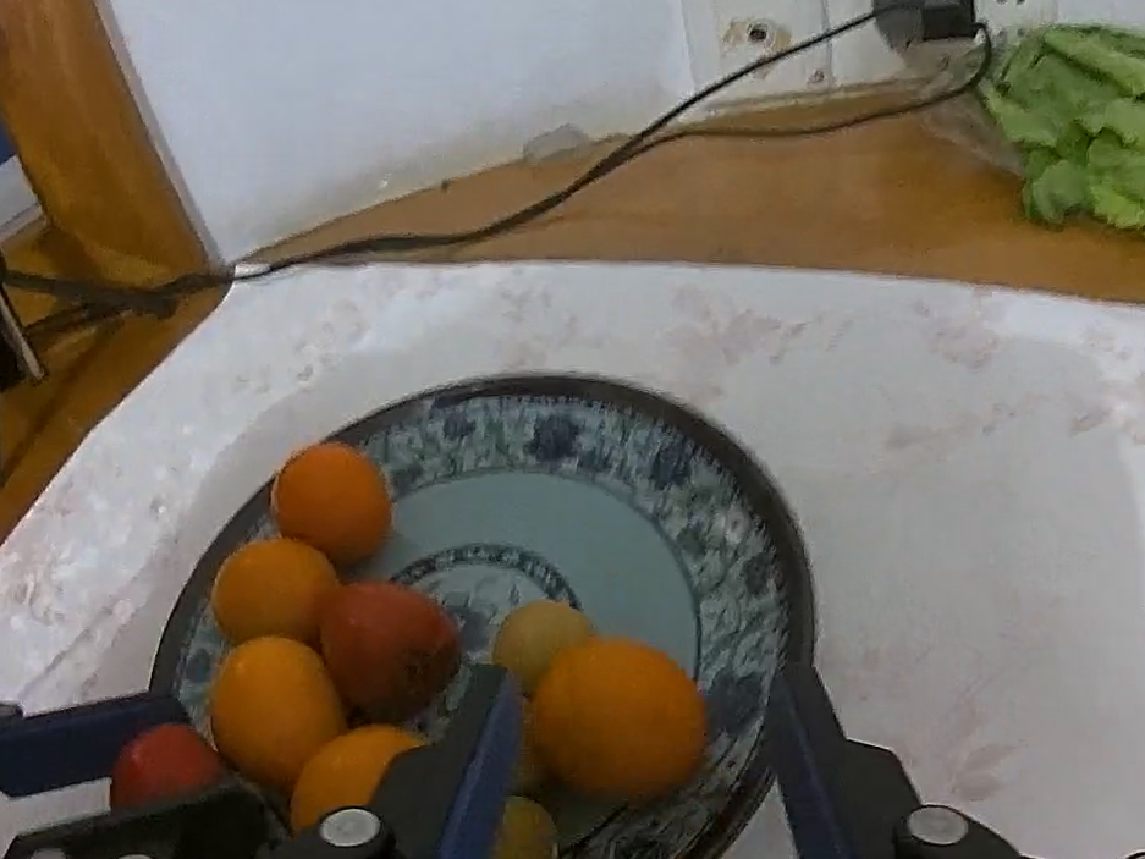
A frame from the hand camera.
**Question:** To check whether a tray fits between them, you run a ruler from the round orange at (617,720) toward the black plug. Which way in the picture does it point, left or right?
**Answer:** Right

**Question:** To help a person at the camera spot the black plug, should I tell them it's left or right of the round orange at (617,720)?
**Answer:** Right

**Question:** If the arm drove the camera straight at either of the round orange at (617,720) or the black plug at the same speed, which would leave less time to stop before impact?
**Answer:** The round orange

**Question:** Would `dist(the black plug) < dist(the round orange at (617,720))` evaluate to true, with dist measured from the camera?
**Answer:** No

